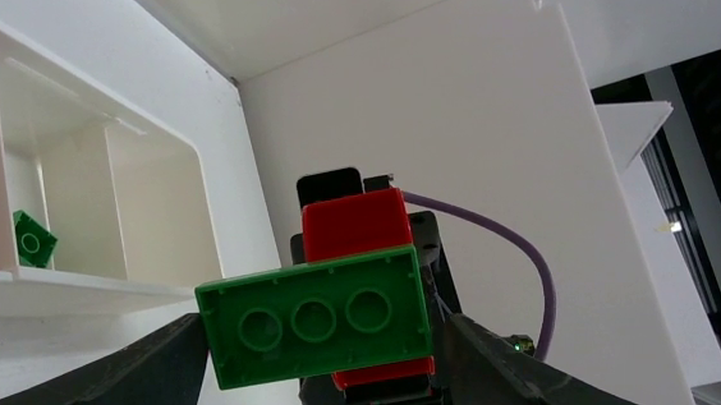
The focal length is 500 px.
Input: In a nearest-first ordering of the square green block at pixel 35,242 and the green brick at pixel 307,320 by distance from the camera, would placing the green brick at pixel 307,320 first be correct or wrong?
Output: correct
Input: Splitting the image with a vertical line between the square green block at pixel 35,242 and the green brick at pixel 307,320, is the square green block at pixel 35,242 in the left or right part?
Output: left
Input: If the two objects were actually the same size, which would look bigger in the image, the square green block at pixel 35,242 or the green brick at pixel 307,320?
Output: the green brick
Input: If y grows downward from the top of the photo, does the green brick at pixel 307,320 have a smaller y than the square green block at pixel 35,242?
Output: no
